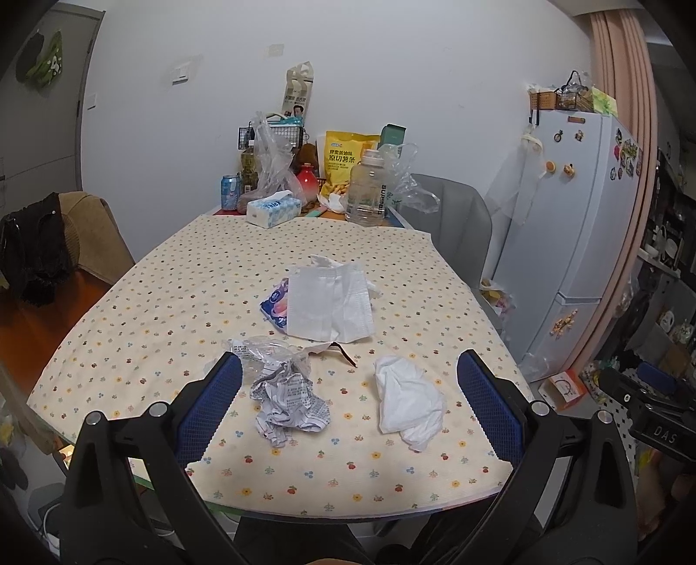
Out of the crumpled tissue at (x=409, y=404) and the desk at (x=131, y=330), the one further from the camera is the desk.
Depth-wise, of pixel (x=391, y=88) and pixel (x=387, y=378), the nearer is pixel (x=387, y=378).
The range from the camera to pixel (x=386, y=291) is 0.459 metres.
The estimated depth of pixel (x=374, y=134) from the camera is 1.066 metres.
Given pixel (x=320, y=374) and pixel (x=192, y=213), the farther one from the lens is pixel (x=192, y=213).
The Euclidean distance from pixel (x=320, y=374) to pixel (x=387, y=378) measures 0.079 metres.
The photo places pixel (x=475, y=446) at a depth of 0.207 metres.
